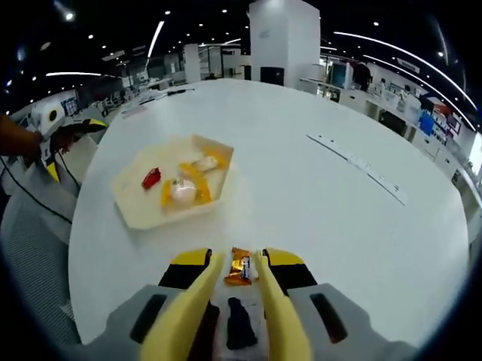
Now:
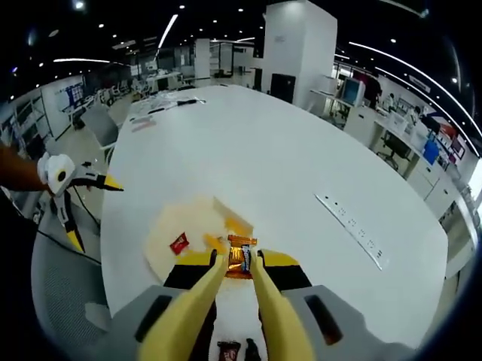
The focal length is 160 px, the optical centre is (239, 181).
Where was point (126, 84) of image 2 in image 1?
[119, 95]
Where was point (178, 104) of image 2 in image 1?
[168, 94]
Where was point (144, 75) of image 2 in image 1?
[136, 85]
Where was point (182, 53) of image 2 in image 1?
[172, 61]
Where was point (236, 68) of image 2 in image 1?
[227, 70]
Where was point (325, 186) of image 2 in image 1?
[319, 130]
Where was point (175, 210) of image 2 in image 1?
[153, 152]
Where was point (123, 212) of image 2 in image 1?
[105, 171]
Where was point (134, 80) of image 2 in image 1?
[127, 91]
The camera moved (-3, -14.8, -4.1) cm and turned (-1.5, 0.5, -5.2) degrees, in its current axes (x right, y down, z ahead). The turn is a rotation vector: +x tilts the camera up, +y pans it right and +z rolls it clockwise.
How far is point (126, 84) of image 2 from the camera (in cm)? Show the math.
Match in image 1: (119, 95)
Lens distortion: too large to triangulate
Depth by eye ≈ 439.5 cm
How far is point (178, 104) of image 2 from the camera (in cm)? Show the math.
Match in image 1: (168, 94)
Lens distortion: too large to triangulate
Depth by eye ≈ 98.1 cm
